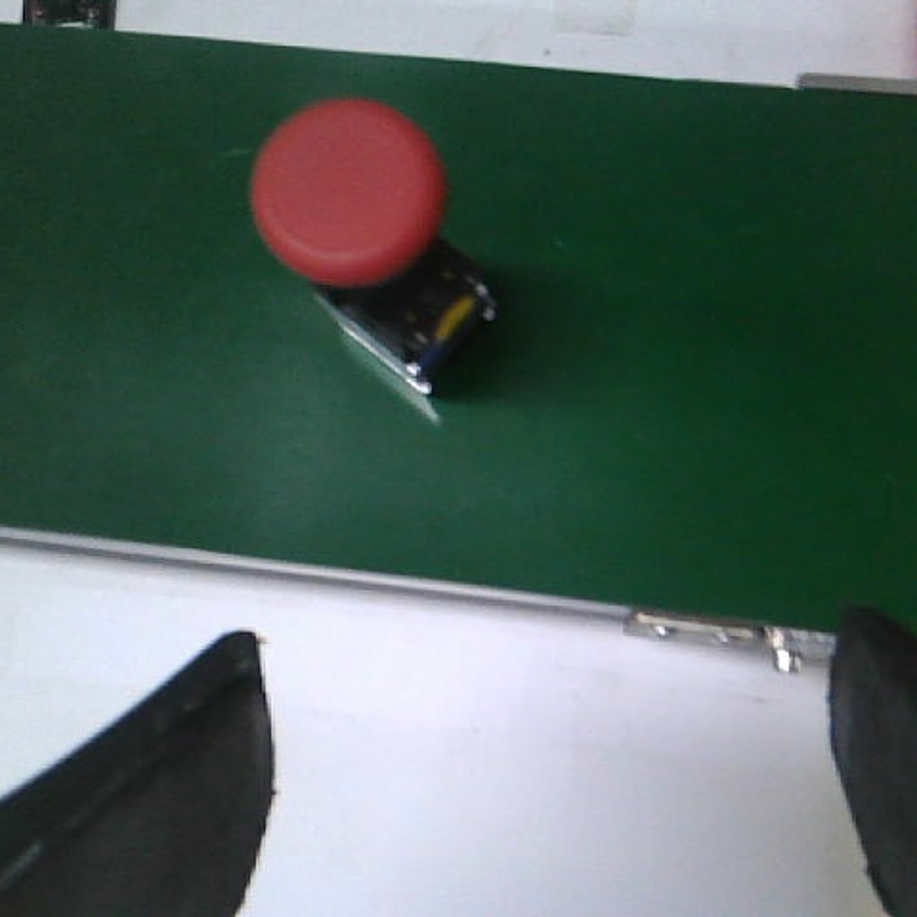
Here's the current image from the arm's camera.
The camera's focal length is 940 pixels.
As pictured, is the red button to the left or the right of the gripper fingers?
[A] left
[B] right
[A] left
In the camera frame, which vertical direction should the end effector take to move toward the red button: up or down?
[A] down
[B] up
[B] up
